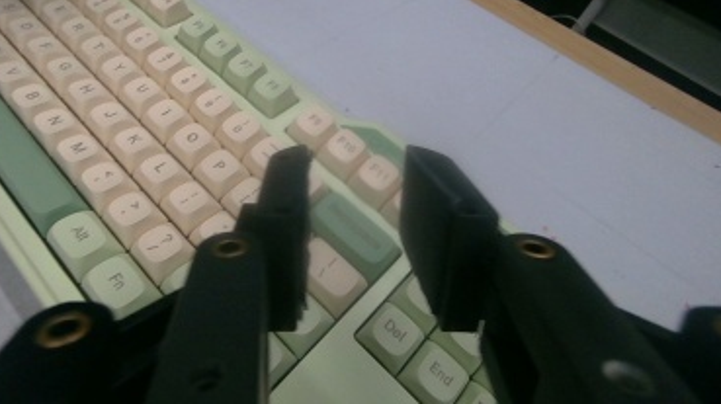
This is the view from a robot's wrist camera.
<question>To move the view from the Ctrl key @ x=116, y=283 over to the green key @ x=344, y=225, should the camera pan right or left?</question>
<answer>right</answer>
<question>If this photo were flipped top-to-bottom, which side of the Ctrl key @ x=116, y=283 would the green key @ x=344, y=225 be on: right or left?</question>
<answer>right</answer>
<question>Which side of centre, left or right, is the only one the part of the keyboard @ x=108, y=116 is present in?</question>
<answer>left</answer>
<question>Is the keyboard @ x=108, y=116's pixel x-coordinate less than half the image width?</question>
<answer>yes</answer>
